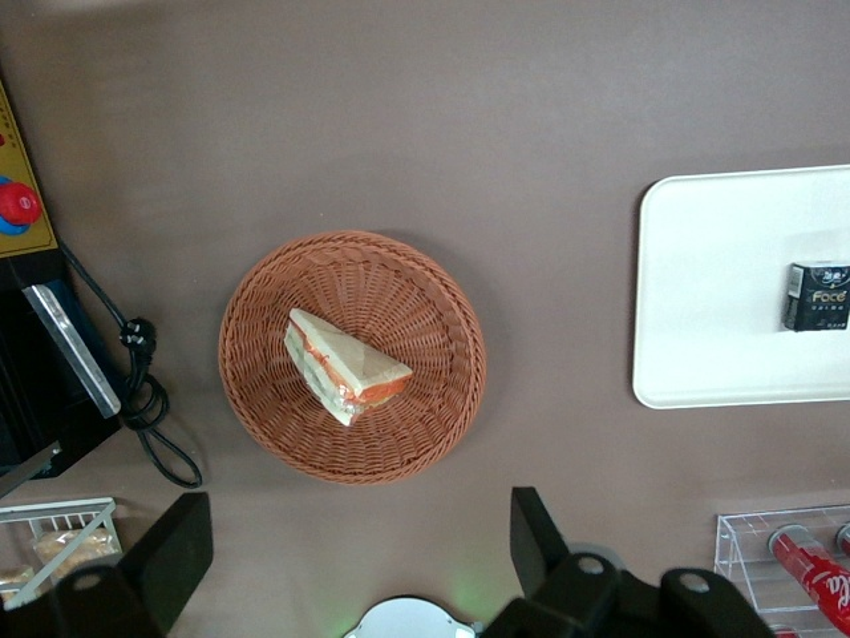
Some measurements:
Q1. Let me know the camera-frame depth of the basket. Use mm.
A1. around 595 mm

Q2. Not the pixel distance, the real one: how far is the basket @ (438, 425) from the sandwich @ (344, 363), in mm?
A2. around 151 mm

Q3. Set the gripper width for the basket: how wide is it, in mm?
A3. around 290 mm

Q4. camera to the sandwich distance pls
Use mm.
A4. around 507 mm

